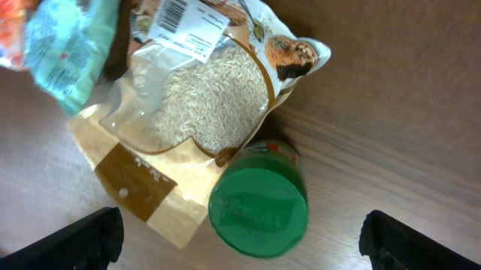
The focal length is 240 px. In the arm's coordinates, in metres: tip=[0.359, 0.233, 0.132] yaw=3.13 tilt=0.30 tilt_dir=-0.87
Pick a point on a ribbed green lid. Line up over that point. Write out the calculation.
Ribbed green lid: pixel (258, 203)
Going straight down, the gripper lands at: (257, 172)
Error right in the image: about 0.001 m
Error up in the image: about -0.022 m
Image right, in the arm's axes = (cos(yaw), sin(yaw)) = (cos(3.13), sin(3.13)) = (-1.000, 0.012)
Image up, in the arm's axes = (-sin(yaw), cos(yaw)) = (-0.012, -1.000)
Move = error right * image right + error up * image up = 0.001 * (-1.000, 0.012) + (-0.022) * (-0.012, -1.000) = (-0.001, 0.022) m
New position = tip + move = (0.359, 0.233) + (-0.001, 0.022) = (0.358, 0.255) m
Distance to move = sqrt((-0.001)^2 + 0.022^2) = 0.022 m
Lined up already (within 0.02 m)? 0.022 >= 0.02, so no
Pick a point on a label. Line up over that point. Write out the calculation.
Label: pixel (188, 27)
Going straight down, the gripper lands at: (257, 172)
Error right in the image: about -0.059 m
Error up in the image: about 0.095 m
Image right, in the arm's axes = (cos(yaw), sin(yaw)) = (cos(3.13), sin(3.13)) = (-1.000, 0.012)
Image up, in the arm's axes = (-sin(yaw), cos(yaw)) = (-0.012, -1.000)
Move = error right * image right + error up * image up = -0.059 * (-1.000, 0.012) + 0.095 * (-0.012, -1.000) = (0.058, -0.096) m
New position = tip + move = (0.359, 0.233) + (0.058, -0.096) = (0.417, 0.137) m
Distance to move = sqrt(0.058^2 + (-0.096)^2) = 0.112 m
Lined up already (within 0.02 m)? 0.112 >= 0.02, so no
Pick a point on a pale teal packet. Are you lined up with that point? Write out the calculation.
Pale teal packet: pixel (71, 26)
Going straight down, the gripper lands at: (257, 172)
Error right in the image: about -0.171 m
Error up in the image: about 0.102 m
Image right, in the arm's axes = (cos(yaw), sin(yaw)) = (cos(3.13), sin(3.13)) = (-1.000, 0.012)
Image up, in the arm's axes = (-sin(yaw), cos(yaw)) = (-0.012, -1.000)
Move = error right * image right + error up * image up = -0.171 * (-1.000, 0.012) + 0.102 * (-0.012, -1.000) = (0.170, -0.104) m
New position = tip + move = (0.359, 0.233) + (0.170, -0.104) = (0.529, 0.129) m
Distance to move = sqrt(0.170^2 + (-0.104)^2) = 0.199 m
Lined up (within 0.02 m)? 0.199 >= 0.02, so no
